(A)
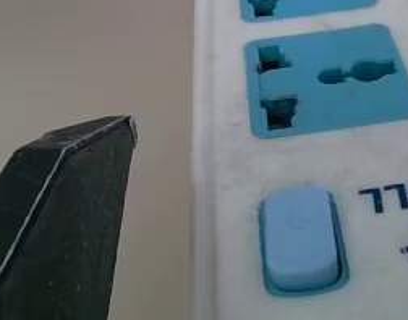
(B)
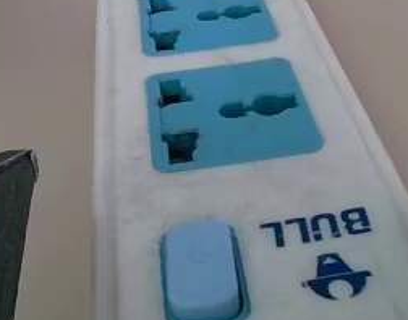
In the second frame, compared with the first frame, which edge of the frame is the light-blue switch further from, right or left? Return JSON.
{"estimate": "right"}
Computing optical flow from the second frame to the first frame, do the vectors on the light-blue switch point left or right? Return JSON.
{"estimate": "right"}
